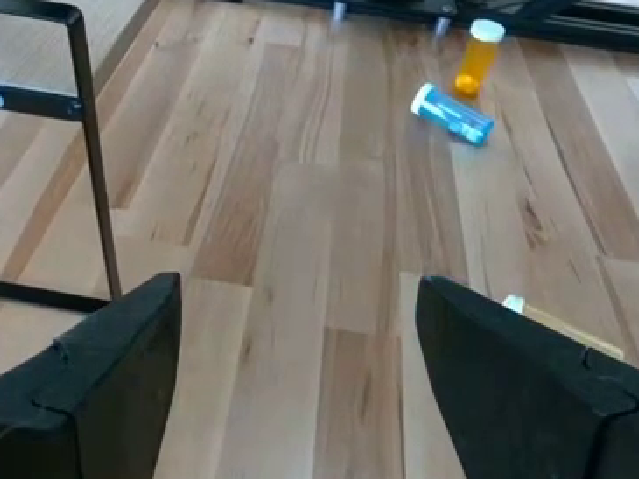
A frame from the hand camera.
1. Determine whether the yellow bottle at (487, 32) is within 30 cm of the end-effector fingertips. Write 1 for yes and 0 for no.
0
